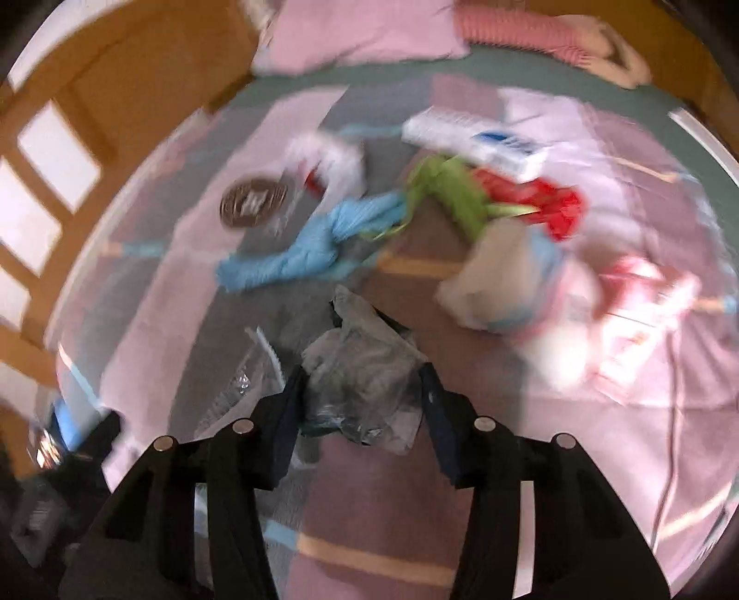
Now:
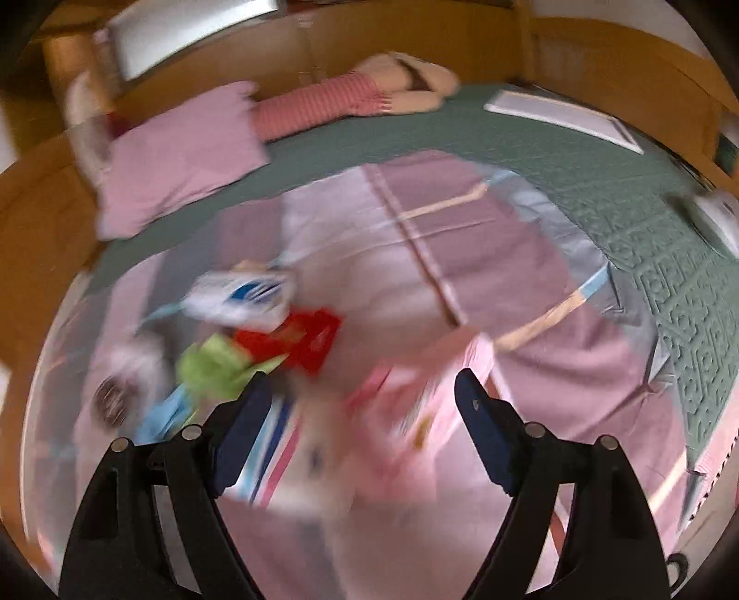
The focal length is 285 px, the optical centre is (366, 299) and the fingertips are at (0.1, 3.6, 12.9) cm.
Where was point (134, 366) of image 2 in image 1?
[328, 157]
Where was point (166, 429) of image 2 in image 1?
[355, 230]
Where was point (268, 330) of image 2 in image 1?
[515, 180]
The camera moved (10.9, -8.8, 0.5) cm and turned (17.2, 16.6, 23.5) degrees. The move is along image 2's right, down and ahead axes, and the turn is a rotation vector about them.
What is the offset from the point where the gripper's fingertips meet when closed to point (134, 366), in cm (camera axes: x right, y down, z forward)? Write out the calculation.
Same point in image 1: (328, 157)
Lens distortion: too large to triangulate
Estimated depth ≈ 21.8 cm
Right of the camera ≈ -24.3 cm
Down from the camera ≈ 7.0 cm
From the fingertips = (right, down, depth) - fingertips = (-24.3, 7.0, 21.8) - (0.1, 3.6, 12.9) = (-24.4, 3.4, 8.9) cm
Between the fingers? no
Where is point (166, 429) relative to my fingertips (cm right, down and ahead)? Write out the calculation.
Same point in image 1: (355, 230)
Lens distortion: too large to triangulate
Estimated depth ≈ 19.7 cm
Right of the camera ≈ -18.7 cm
Down from the camera ≈ 12.1 cm
From the fingertips = (right, down, depth) - fingertips = (-18.7, 12.1, 19.7) - (0.1, 3.6, 12.9) = (-18.8, 8.5, 6.8) cm
Between the fingers? no
